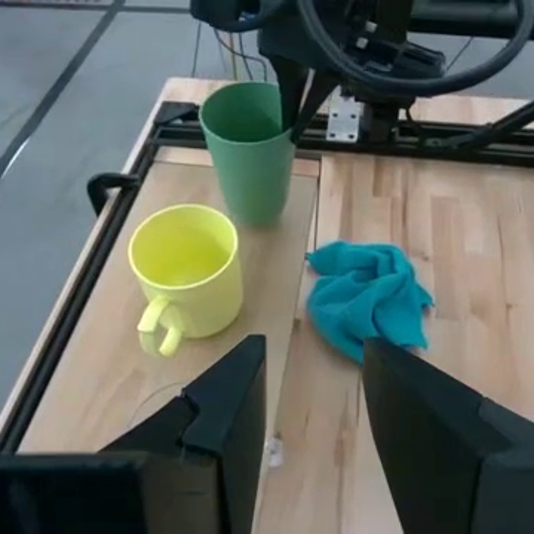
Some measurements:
Prompt: left/right + up/down from the gripper axis to the green cup at pixel (249, 146)
Response: Left: 3.0 cm; up: 1.7 cm

Prompt: In this wrist-cam shot, is the handle at pixel (147, 325) right of the fingers?
Response: No

Prompt: What distance is the yellow mug at pixel (184, 242) from the robot's fingertips?
Response: 32.1 cm

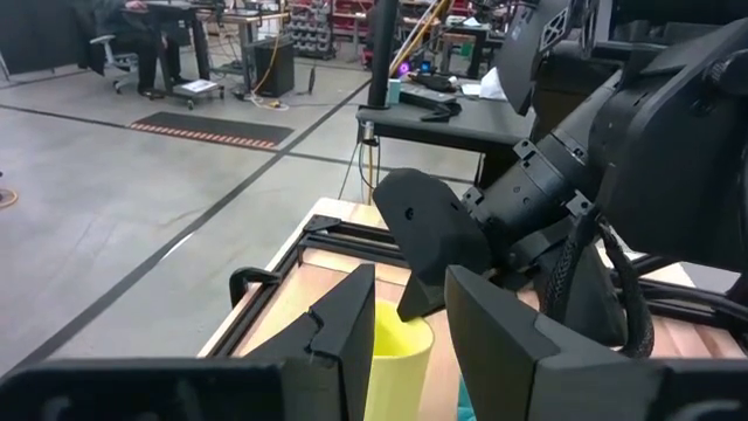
Prompt: What distance is the yellow mug at pixel (403, 339) from the robot's fingertips?
Response: 17.0 cm

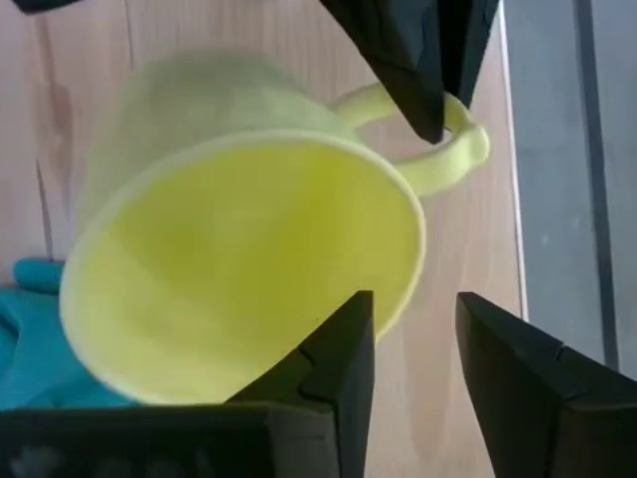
Prompt: What distance is the yellow mug at pixel (250, 217) from the robot's fingertips?
Response: 6.7 cm

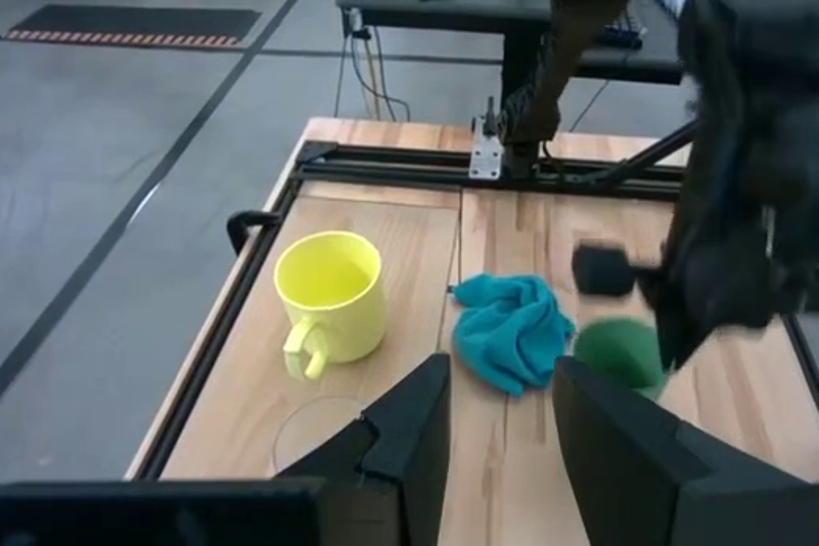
Prompt: What distance is the green cup at pixel (615, 347) from the robot's fingertips?
Response: 38.1 cm

